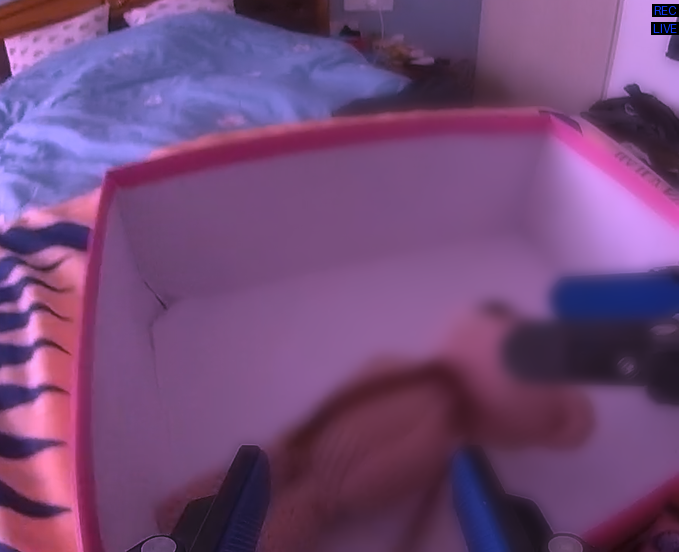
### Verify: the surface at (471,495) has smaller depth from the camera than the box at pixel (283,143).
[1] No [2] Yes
2

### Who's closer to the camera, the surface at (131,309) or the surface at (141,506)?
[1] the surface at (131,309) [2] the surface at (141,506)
2

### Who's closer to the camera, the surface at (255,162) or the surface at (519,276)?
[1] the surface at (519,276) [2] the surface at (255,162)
2

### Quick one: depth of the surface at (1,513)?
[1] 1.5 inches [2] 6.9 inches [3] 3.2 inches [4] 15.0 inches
2

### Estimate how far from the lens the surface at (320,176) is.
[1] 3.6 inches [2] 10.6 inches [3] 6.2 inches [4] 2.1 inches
2

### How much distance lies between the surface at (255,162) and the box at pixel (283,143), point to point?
0.7 inches.

